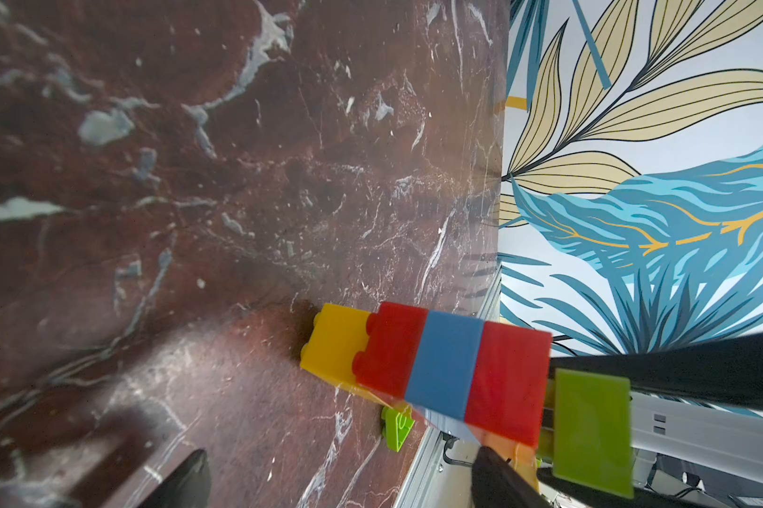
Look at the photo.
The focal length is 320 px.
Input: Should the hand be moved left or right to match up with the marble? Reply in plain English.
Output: Confirmed: left.
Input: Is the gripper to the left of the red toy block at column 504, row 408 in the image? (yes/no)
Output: Yes
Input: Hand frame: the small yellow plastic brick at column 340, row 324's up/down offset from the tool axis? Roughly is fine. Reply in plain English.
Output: Looks like 1 centimetre up.
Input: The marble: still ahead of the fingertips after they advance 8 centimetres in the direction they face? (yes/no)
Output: No
